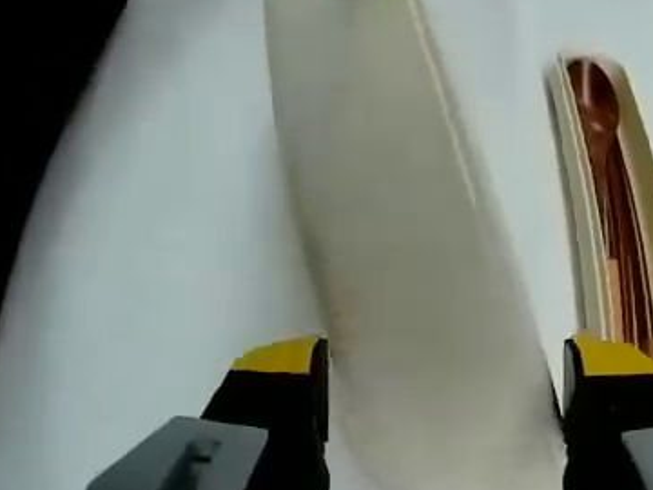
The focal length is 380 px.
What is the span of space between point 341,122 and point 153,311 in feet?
0.409

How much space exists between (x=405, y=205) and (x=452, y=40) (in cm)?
17.3

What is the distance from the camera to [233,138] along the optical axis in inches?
7.52

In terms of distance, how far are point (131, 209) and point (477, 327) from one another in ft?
0.558

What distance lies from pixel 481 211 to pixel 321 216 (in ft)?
0.144

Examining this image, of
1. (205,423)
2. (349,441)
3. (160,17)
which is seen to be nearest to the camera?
(205,423)

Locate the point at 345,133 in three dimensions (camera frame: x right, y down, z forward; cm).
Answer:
(0.5, -3.0, 10.3)

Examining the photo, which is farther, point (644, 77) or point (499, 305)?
point (644, 77)

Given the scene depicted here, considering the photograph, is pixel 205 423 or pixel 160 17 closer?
pixel 205 423

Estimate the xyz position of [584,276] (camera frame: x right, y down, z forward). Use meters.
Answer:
(0.119, 0.020, 0.152)

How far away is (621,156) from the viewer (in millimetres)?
163

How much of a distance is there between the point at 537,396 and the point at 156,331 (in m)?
0.152

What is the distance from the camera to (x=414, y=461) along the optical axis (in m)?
0.095

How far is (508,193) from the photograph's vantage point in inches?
6.74

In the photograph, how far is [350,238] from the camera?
10.5 centimetres

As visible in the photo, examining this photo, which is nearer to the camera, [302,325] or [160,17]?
[302,325]

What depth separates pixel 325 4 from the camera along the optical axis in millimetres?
104

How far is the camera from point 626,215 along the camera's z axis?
15.3cm

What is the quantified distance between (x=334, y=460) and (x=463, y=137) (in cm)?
13.2

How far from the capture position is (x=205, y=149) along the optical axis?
19.0 cm

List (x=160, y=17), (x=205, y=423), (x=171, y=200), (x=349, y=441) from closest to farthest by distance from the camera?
(x=205, y=423), (x=349, y=441), (x=171, y=200), (x=160, y=17)

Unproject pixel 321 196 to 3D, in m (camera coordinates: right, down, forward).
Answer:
(-0.001, -0.013, 0.108)

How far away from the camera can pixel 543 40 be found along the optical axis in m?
0.207
